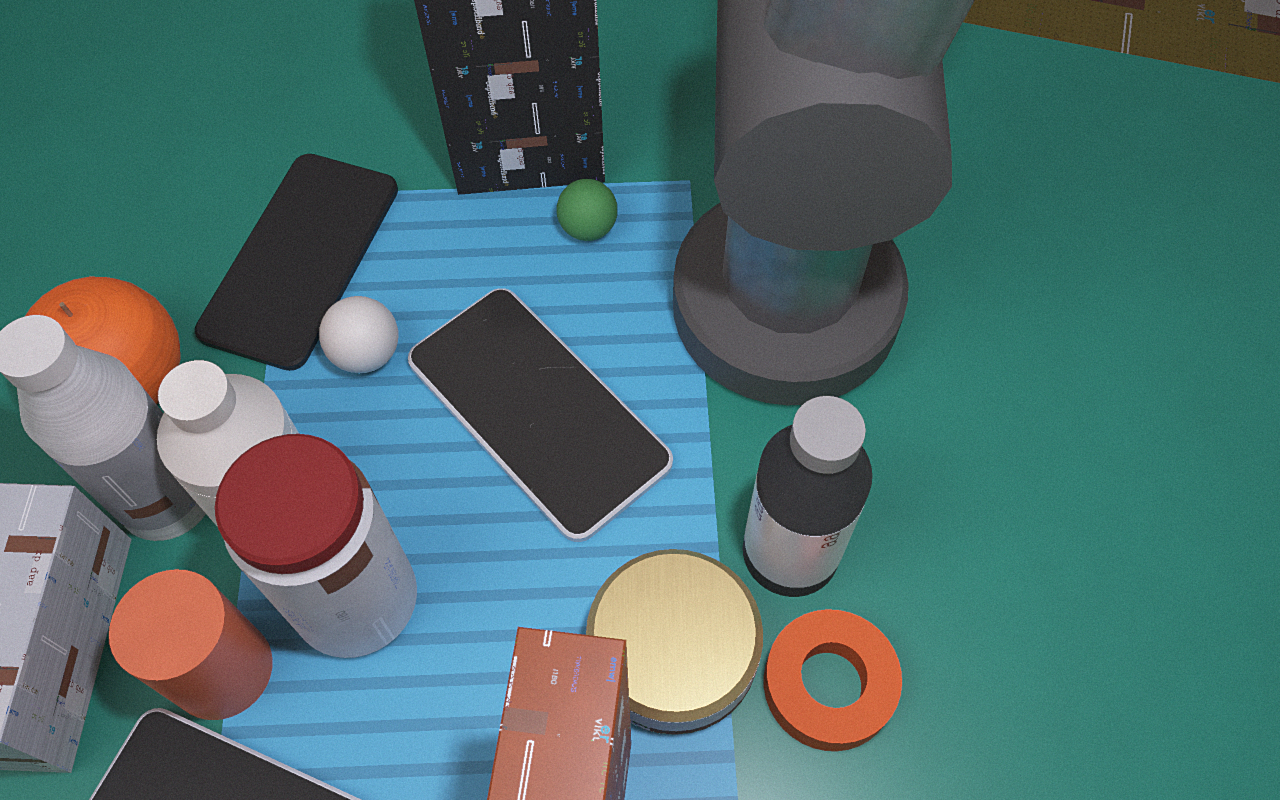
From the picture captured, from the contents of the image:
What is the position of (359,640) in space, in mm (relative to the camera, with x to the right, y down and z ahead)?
(-135, 115, 565)

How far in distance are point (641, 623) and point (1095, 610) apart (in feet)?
0.773

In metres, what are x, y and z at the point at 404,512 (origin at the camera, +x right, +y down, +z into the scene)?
(-0.126, 0.060, 0.628)

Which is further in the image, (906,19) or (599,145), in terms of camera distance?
(599,145)

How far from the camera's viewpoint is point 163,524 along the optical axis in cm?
60.6

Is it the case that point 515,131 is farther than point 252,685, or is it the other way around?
point 515,131

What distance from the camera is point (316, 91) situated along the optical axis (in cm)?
76.6

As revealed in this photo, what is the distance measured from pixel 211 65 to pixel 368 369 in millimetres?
276

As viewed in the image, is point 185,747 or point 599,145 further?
point 599,145

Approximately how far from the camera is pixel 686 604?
567mm

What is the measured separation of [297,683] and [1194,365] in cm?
51.8

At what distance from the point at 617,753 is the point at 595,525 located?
0.189 meters

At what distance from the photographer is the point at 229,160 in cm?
74.0

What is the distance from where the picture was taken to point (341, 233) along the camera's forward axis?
702 millimetres

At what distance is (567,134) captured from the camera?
0.686 m

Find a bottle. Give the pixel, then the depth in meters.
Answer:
(95, 426), 0.521 meters

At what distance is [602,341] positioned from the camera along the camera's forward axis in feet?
2.219

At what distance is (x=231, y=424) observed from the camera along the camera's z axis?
53.0cm
